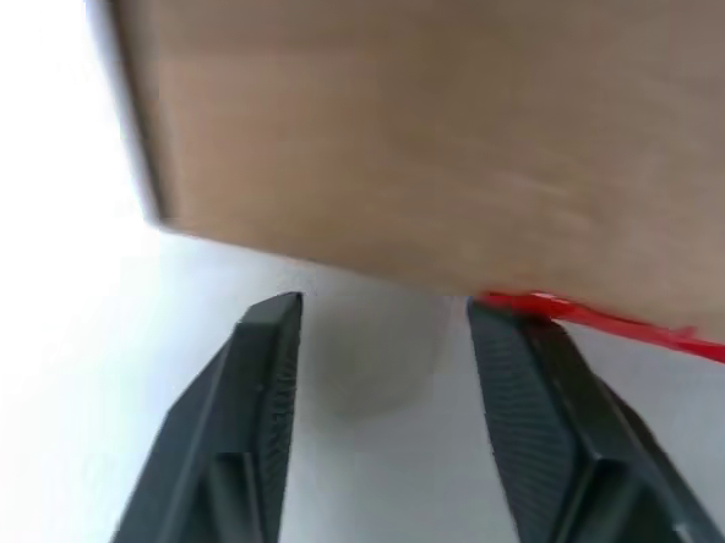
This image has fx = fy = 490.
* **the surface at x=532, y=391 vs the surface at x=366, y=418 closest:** the surface at x=532, y=391
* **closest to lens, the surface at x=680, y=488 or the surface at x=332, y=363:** the surface at x=680, y=488
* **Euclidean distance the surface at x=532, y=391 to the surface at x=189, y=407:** 4.8 centimetres
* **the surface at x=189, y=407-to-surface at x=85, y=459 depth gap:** 2.9 centimetres
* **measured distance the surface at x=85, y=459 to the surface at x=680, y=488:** 10.4 centimetres
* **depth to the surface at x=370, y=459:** 8.6 centimetres
